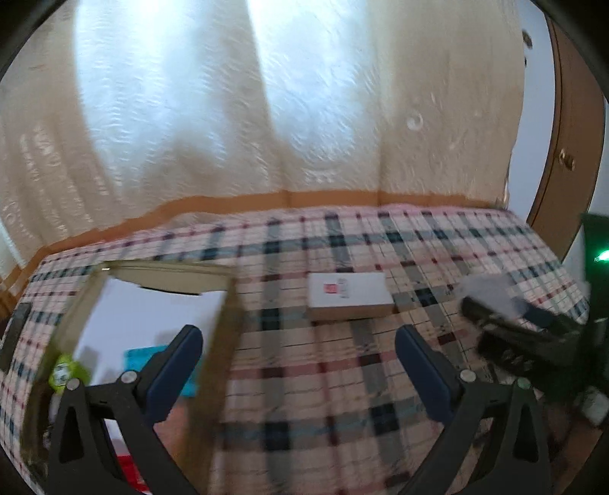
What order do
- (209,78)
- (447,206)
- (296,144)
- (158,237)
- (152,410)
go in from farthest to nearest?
(447,206) > (158,237) > (296,144) > (209,78) > (152,410)

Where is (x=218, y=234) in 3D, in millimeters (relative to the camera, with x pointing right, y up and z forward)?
(-117, 39, 327)

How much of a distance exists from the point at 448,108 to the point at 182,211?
45.9cm

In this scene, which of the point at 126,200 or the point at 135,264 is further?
the point at 126,200

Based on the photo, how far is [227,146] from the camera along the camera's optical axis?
275 mm

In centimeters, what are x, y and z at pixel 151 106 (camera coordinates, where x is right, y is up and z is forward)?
(-21.4, 22.5, 23.3)

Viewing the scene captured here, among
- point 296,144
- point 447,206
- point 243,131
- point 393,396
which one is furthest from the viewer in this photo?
point 447,206

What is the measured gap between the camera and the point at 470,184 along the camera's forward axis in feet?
1.102

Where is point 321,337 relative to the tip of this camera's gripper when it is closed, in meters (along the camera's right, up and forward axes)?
(0.021, -0.035, 0.071)

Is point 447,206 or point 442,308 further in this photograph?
point 447,206

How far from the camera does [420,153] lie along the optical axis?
301 mm

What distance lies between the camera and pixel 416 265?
0.864 ft

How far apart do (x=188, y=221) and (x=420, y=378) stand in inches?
14.95

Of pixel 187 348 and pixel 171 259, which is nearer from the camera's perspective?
pixel 187 348

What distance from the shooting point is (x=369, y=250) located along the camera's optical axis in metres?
0.288

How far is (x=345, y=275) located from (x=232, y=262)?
14.1 centimetres

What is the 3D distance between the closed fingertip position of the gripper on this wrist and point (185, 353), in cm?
6.5

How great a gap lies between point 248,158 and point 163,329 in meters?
0.240

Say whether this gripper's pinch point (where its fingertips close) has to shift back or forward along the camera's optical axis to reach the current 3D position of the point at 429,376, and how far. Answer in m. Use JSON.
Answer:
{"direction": "back", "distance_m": 0.060}

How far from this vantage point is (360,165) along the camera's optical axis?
0.312m

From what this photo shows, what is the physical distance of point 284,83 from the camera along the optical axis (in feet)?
0.747

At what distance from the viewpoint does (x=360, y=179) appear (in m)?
0.329

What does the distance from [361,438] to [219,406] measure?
0.110m

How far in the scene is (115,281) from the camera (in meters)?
0.232

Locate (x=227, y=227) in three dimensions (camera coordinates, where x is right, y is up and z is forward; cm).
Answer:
(-10.6, 5.1, 33.9)

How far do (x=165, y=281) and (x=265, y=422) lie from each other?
180mm

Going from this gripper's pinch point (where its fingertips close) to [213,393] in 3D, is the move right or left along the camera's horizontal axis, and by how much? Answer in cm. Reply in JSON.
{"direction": "left", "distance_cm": 5.9}
